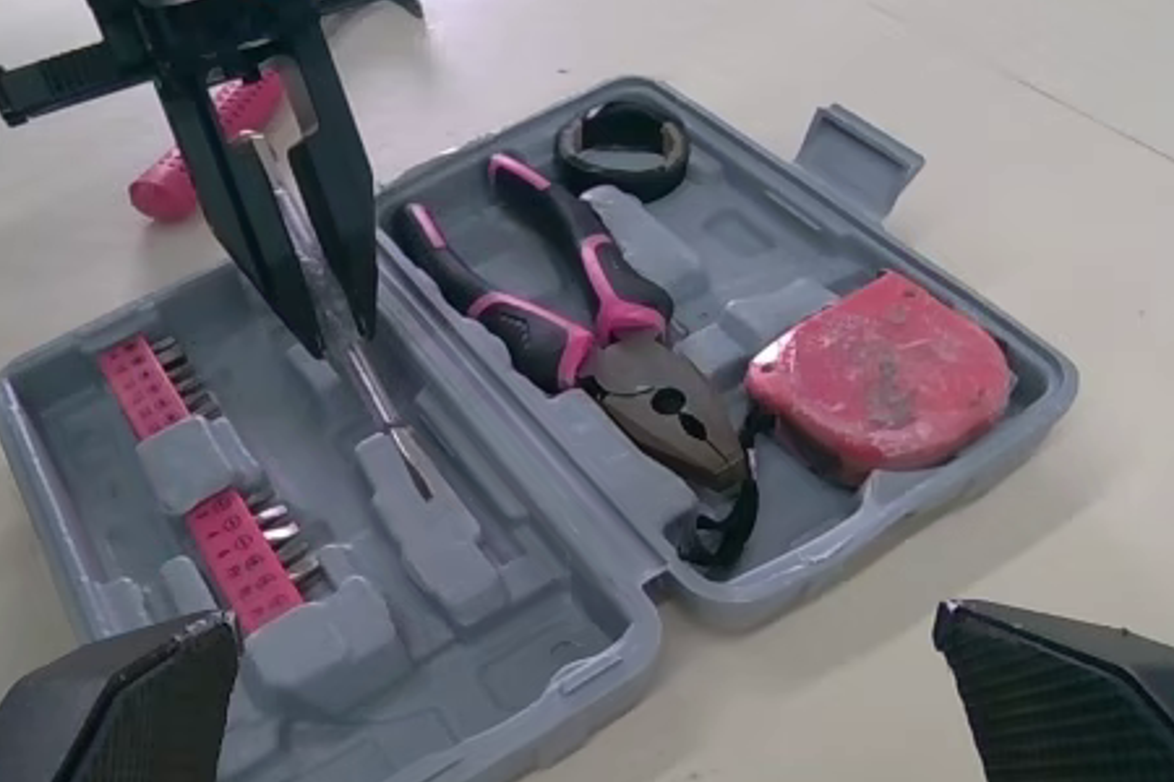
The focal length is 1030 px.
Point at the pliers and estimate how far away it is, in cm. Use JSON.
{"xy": [619, 358], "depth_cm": 28.6}
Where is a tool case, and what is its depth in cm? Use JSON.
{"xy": [478, 629], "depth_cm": 24.7}
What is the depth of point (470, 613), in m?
0.247
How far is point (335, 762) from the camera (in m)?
0.234
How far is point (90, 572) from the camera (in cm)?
26.8
